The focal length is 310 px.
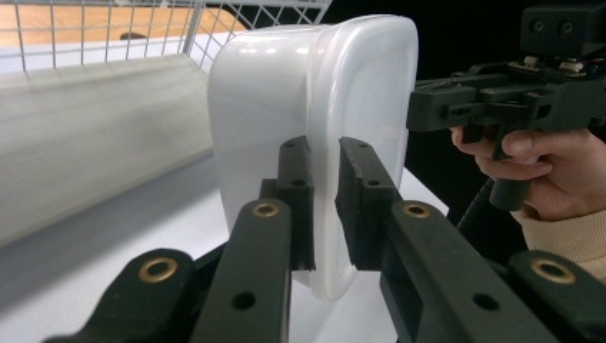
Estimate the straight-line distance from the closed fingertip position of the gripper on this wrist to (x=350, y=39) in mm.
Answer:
49

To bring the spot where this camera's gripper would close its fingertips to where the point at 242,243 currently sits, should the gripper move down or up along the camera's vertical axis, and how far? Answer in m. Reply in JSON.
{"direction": "down", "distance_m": 0.019}

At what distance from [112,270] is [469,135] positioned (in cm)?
29.3

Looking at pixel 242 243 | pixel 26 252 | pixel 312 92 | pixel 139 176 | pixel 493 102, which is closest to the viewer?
pixel 242 243

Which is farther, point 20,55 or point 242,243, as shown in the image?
point 20,55

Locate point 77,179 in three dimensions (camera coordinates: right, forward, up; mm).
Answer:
(-191, 261, -6)

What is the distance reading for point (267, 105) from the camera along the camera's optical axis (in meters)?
0.137

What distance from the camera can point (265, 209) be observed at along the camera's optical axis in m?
0.076

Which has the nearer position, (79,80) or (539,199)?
(539,199)

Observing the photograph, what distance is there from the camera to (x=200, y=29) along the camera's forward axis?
0.549 m

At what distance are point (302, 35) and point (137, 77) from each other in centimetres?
30.8

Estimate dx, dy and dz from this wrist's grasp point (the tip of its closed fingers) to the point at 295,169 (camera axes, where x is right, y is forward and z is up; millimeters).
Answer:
(-7, -16, -4)

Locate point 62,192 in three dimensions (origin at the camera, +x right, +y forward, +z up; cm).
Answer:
(-19.5, 24.9, -1.7)

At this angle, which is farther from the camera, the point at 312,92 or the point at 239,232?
the point at 312,92

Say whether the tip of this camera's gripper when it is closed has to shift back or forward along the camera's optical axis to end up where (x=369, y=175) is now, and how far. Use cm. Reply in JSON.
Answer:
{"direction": "back", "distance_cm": 2.2}

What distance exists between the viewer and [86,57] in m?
0.355

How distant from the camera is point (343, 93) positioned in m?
0.119

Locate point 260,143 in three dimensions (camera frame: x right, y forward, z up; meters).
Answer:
(-0.020, 0.149, 0.014)

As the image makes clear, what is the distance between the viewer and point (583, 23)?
0.185m

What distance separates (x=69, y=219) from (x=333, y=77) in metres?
0.255

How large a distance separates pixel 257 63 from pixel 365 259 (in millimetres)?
98

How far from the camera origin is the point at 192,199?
318 millimetres

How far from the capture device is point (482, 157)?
0.782 feet

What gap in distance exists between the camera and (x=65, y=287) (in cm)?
22.3

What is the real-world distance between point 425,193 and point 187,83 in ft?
1.395

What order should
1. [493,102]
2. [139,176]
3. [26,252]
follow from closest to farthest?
[493,102] → [26,252] → [139,176]

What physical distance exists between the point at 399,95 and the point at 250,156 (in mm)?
95
